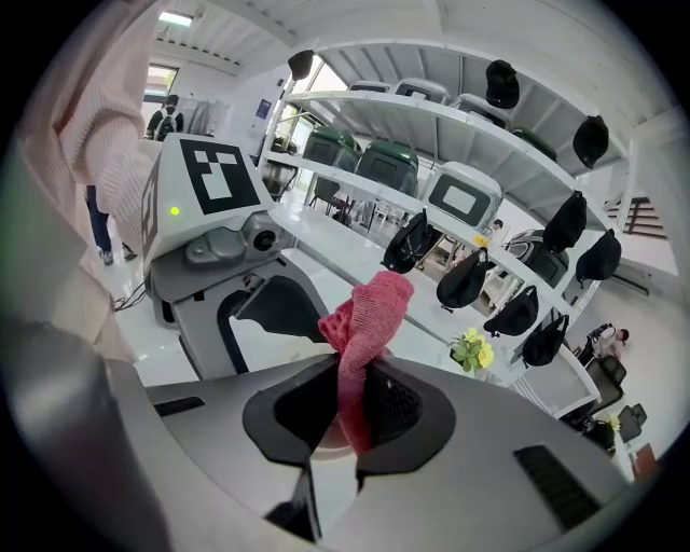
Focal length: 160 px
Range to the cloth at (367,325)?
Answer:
95 millimetres.
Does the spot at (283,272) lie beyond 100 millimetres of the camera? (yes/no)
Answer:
Yes.
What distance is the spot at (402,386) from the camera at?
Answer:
66 millimetres.
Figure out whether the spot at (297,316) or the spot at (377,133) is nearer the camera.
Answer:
The spot at (297,316).
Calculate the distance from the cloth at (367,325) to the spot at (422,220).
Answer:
586 millimetres.
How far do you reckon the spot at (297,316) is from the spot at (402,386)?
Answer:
122 millimetres.
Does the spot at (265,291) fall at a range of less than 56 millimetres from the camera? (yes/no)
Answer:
No.
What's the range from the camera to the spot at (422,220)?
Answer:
569 millimetres.
